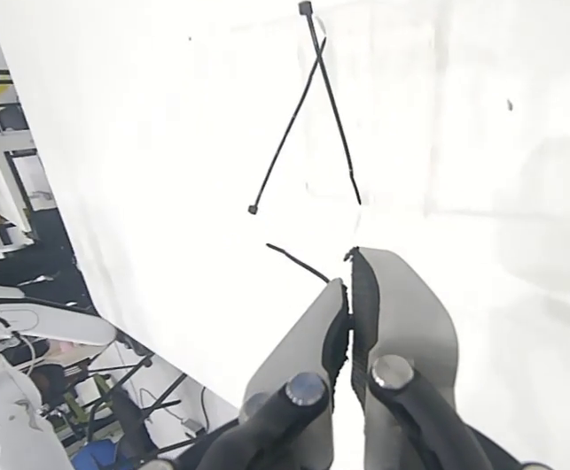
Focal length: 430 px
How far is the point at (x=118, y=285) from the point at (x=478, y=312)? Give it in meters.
Roughly 0.59 m.
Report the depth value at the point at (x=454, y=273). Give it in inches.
7 in from the camera.
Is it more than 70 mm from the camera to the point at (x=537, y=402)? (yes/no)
Yes.
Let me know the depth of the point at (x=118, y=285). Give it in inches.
Roughly 26 in from the viewpoint.
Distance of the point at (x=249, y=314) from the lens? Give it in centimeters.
Roughly 37 cm.
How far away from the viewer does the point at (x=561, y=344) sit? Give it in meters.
Maybe 0.15 m.
